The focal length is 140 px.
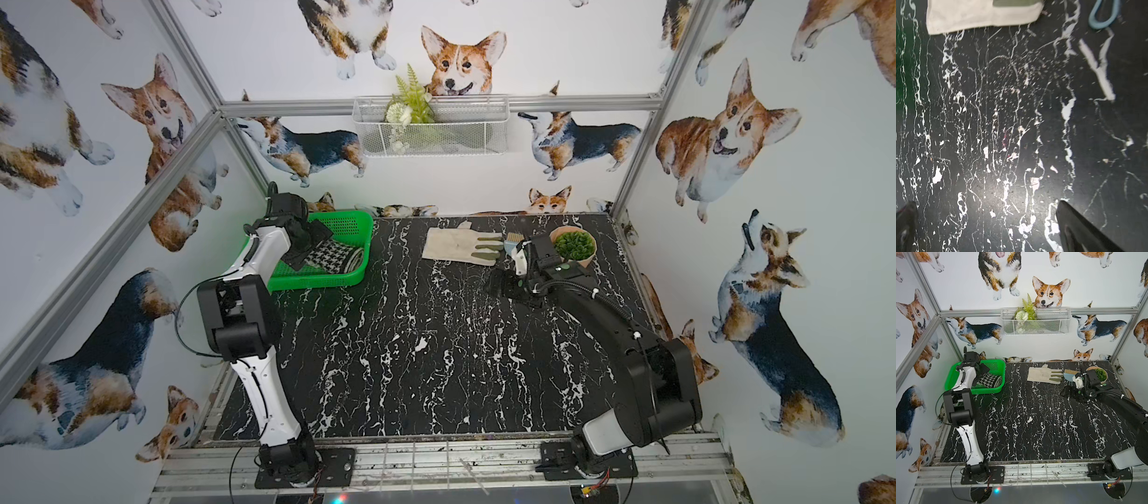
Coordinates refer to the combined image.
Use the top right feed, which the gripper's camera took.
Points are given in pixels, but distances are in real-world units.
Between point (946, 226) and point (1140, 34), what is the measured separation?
43.0 cm

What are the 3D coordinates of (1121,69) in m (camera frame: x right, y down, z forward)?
(0.109, -0.060, 0.195)

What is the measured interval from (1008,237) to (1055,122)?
195 mm

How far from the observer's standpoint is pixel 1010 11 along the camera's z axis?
0.728ft

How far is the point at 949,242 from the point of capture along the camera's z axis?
0.279 metres

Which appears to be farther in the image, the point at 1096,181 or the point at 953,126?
the point at 953,126

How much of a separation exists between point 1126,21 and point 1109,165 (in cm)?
15.5

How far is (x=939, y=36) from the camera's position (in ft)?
0.891

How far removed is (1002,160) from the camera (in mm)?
238

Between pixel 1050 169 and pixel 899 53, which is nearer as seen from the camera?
pixel 1050 169

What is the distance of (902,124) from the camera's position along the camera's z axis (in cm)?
31.6

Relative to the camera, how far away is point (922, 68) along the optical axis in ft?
0.948

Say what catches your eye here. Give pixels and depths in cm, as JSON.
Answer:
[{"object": "off-white work glove", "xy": [978, 15], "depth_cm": 23.9}]

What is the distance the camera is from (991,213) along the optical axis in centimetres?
24.8

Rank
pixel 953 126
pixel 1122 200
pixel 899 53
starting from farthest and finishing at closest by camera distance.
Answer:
pixel 899 53
pixel 953 126
pixel 1122 200

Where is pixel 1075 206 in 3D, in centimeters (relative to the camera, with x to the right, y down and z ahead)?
(6.8, 10.2, 21.2)

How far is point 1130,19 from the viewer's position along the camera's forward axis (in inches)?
7.56

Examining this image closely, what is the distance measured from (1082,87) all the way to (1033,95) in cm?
6.2
